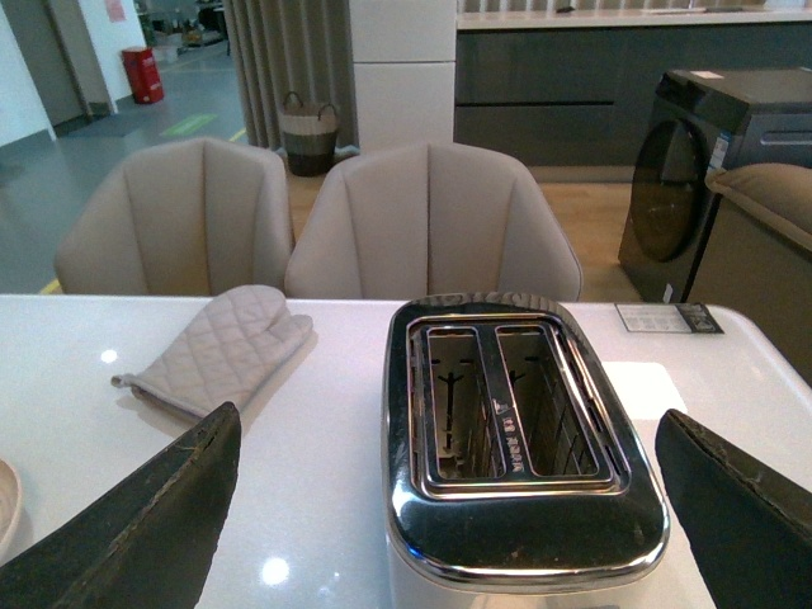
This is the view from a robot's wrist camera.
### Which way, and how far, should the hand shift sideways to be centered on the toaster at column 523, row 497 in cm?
That's 5.4 cm to the right.

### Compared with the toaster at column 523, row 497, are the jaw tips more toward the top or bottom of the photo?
The jaw tips are closer to the top edge than the toaster at column 523, row 497.

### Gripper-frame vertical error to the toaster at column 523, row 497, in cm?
It's 15.0 cm down.

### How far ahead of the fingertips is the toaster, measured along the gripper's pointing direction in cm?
10.6 cm.

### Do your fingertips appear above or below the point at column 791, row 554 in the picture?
In the picture, the fingertips are above the point at column 791, row 554.

